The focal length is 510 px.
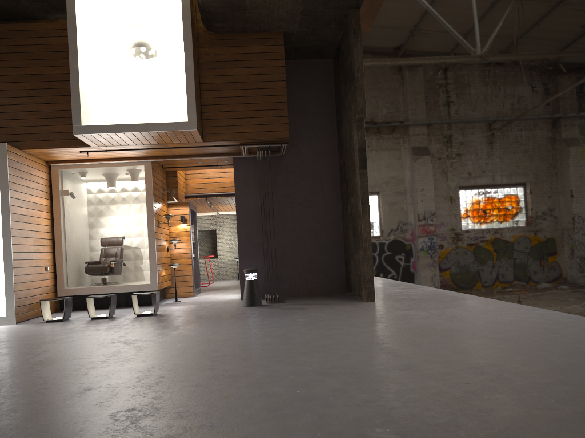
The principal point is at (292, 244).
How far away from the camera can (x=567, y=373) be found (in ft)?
11.5

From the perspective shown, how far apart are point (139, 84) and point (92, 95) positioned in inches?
51.8

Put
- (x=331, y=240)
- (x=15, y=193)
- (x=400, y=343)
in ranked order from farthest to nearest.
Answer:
(x=331, y=240) → (x=15, y=193) → (x=400, y=343)

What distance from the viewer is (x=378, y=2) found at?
13.5m

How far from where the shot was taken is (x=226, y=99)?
9.34m

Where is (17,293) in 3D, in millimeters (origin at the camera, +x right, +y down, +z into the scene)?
(-4710, 843, 8664)

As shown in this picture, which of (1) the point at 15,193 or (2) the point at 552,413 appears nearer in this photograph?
(2) the point at 552,413

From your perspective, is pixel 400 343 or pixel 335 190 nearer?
pixel 400 343

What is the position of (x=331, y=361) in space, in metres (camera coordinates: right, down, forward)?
(0.33, 1.00, 4.31)

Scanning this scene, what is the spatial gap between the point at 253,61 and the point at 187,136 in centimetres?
198

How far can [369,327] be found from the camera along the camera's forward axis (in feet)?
19.7

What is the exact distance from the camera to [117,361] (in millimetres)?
4850

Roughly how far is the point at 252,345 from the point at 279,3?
5.94 meters

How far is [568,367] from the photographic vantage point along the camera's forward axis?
3.66 metres

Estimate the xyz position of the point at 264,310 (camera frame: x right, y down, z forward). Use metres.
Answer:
(-0.46, 1.11, 8.45)

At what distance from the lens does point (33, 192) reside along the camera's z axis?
9522 mm

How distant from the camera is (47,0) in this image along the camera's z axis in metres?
9.13

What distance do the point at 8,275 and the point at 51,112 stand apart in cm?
300

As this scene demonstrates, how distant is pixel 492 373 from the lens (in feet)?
11.9

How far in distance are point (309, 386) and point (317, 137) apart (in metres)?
8.04

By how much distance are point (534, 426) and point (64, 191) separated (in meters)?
10.1

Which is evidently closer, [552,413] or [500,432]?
[500,432]

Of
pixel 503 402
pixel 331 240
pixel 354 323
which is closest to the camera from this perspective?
pixel 503 402
